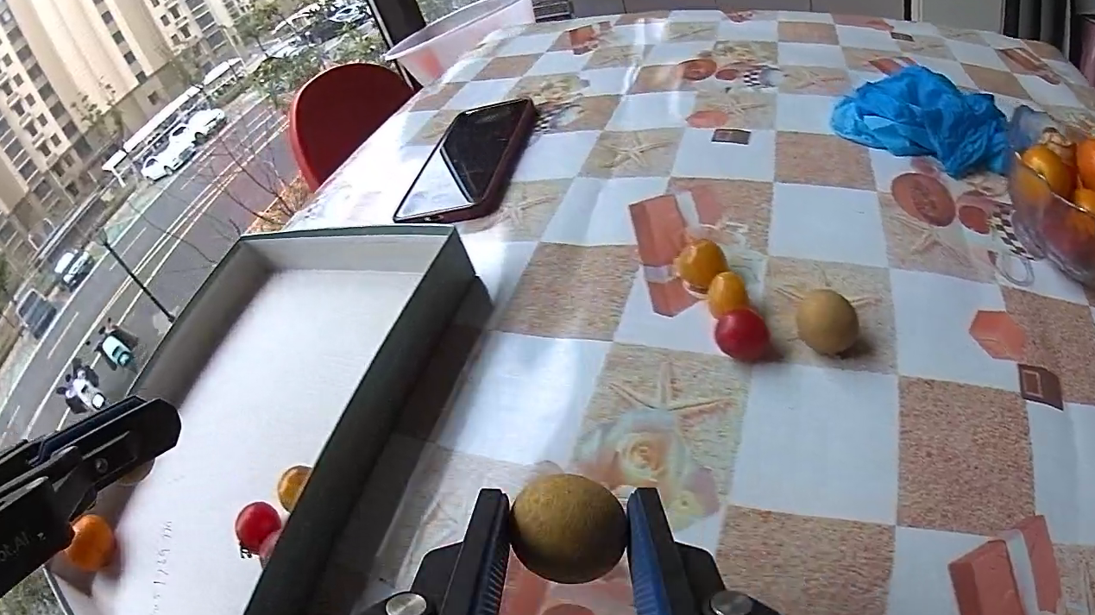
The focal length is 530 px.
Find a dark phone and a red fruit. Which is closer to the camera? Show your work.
Dark phone: at (460, 182), depth ~ 35.4 cm
Red fruit: at (743, 334), depth ~ 20.3 cm
Depths: 20.3 < 35.4
Closer: red fruit
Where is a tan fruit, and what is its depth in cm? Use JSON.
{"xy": [566, 521], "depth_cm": 10.6}
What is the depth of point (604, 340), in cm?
24.1
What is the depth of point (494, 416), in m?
0.232
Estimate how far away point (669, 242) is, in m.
0.270
